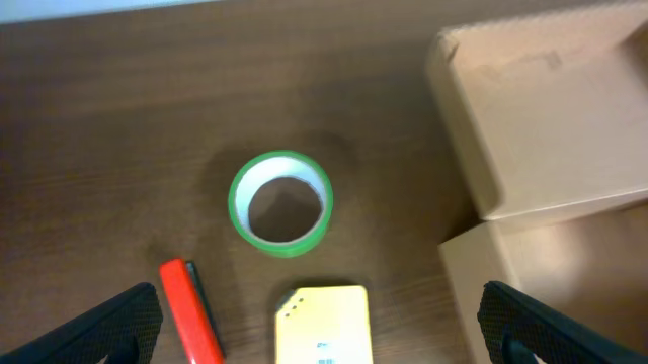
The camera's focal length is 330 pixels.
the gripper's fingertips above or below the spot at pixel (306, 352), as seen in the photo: above
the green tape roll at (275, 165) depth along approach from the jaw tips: 21 cm
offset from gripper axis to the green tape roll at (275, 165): 4 cm to the left and 5 cm down
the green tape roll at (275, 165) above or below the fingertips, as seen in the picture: above
